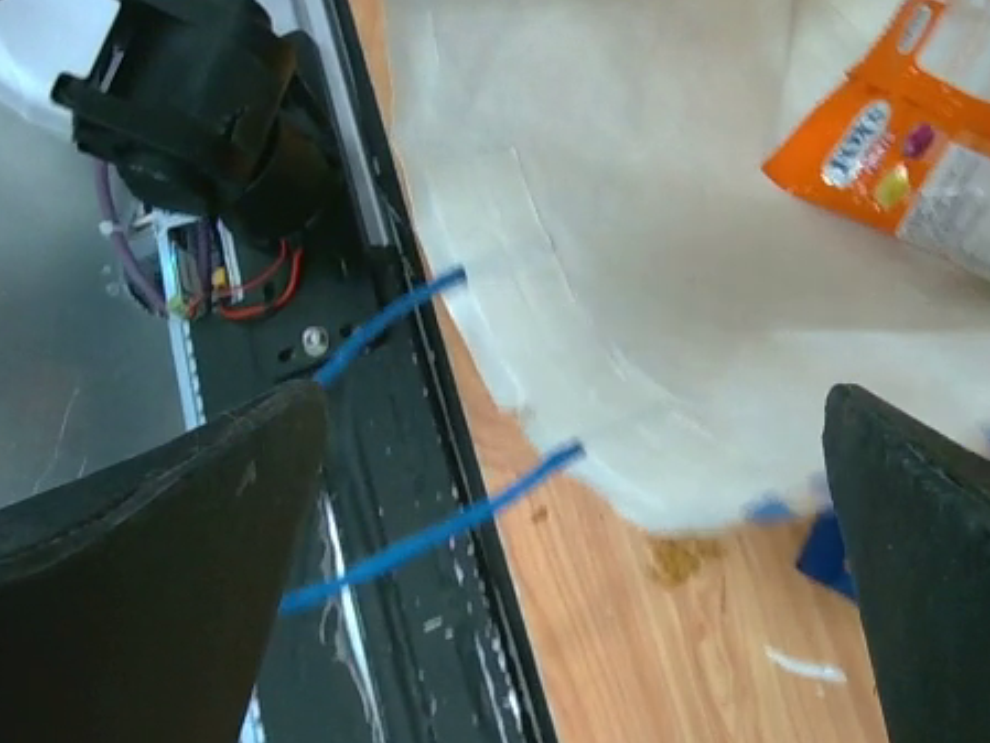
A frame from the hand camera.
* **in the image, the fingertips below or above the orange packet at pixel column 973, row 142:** below
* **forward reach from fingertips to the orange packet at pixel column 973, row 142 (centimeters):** 21.1
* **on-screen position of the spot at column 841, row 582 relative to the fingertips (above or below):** below
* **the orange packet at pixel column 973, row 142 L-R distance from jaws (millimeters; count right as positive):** 166
